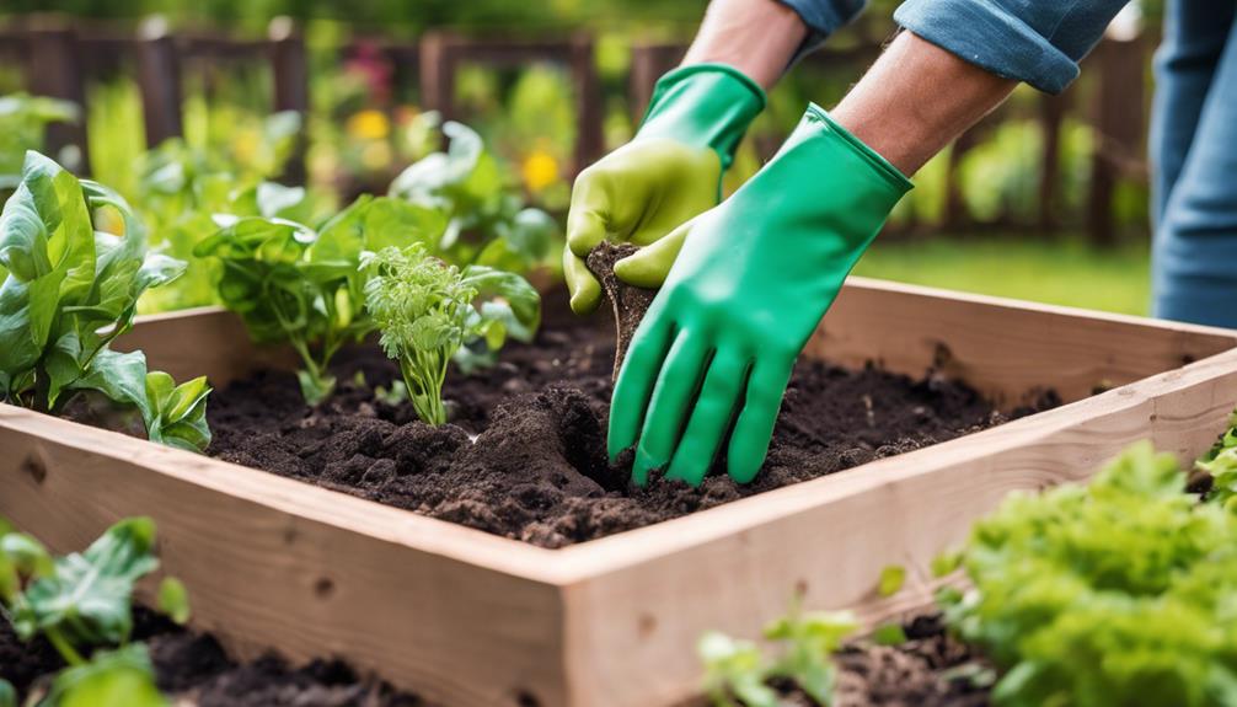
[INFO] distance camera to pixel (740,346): 119 cm
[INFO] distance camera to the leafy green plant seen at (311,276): 141 cm
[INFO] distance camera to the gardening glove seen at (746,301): 120 cm
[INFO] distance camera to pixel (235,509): 105 cm
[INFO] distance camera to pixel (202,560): 107 cm
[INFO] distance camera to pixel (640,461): 120 cm
